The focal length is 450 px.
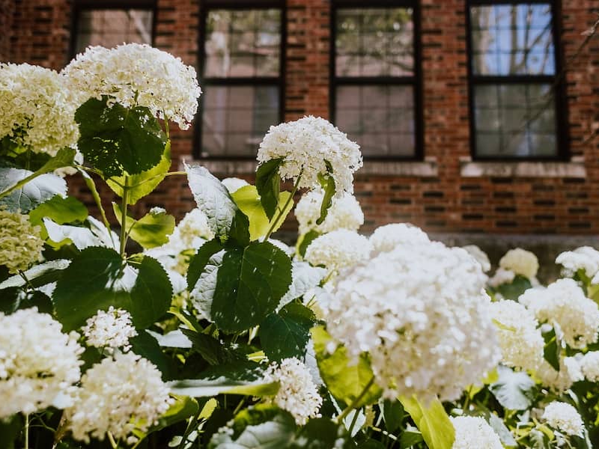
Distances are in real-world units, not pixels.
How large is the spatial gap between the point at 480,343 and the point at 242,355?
625 millimetres

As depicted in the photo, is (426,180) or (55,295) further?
(426,180)

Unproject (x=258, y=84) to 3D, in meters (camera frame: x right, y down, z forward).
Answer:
(-0.51, -1.74, 5.61)

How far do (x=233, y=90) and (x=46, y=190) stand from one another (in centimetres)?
472

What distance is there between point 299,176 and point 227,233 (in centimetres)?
25

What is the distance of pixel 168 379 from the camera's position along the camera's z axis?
103 centimetres

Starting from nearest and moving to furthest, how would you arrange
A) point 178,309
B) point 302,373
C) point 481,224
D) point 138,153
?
point 302,373
point 138,153
point 178,309
point 481,224

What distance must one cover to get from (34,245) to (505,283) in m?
3.68

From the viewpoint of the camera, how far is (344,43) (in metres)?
5.66

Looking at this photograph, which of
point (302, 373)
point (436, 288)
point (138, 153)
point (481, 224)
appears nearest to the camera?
point (436, 288)

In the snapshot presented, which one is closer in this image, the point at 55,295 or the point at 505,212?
the point at 55,295

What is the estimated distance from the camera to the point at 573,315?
1.84 metres

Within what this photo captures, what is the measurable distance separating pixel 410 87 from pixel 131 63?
196 inches

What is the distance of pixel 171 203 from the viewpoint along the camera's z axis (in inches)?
205

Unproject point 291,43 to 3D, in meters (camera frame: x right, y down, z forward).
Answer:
(-0.09, -2.17, 5.39)

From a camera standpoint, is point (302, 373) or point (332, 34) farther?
point (332, 34)

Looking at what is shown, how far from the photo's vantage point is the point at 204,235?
6.26ft

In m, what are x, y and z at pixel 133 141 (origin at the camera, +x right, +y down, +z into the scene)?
(-0.41, -0.20, 1.10)

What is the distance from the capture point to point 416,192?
5.18m

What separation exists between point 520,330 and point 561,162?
4382 millimetres

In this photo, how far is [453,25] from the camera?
5343 mm

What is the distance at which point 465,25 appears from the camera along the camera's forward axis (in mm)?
5351

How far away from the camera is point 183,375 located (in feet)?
3.69
